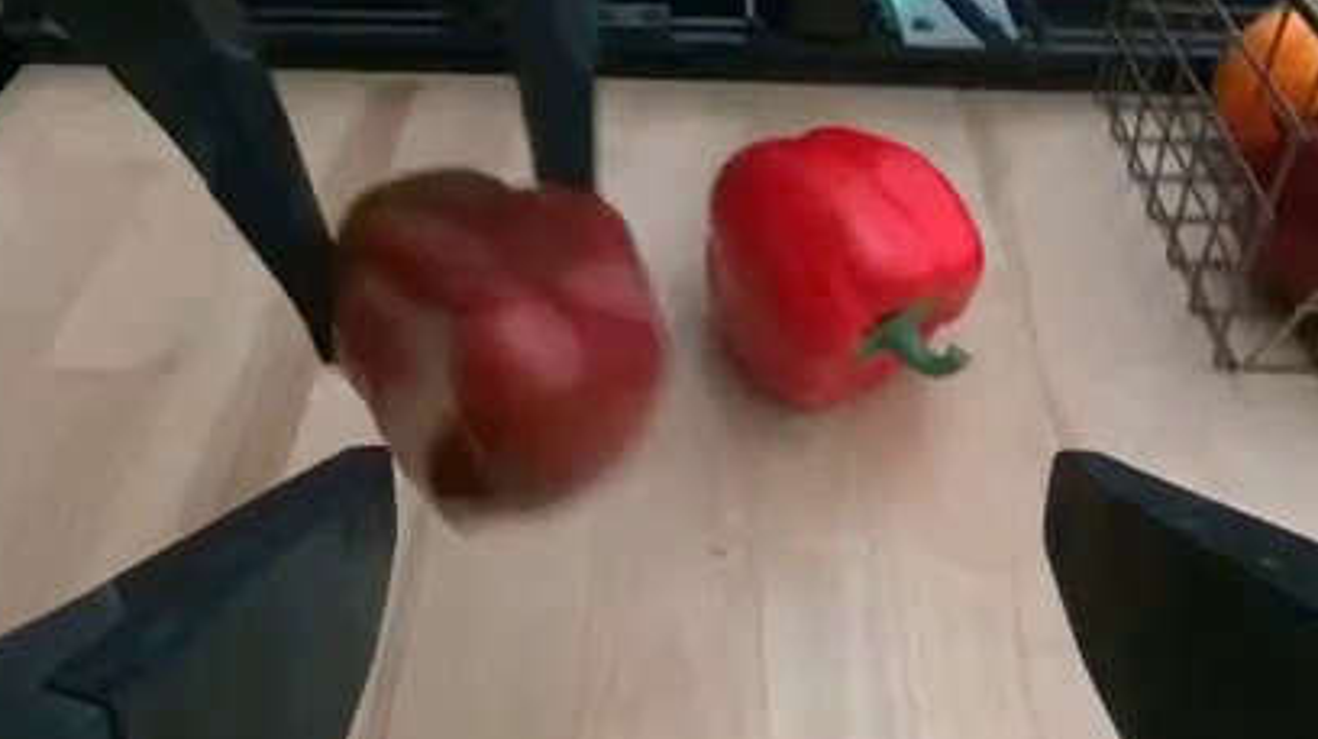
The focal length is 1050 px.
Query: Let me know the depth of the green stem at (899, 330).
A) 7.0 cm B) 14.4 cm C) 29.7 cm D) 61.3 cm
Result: C
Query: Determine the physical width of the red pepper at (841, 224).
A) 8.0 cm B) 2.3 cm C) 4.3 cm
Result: A
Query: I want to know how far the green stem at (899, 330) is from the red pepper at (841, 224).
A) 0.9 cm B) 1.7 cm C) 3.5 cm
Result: C
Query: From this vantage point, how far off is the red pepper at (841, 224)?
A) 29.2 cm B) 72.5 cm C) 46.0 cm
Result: A
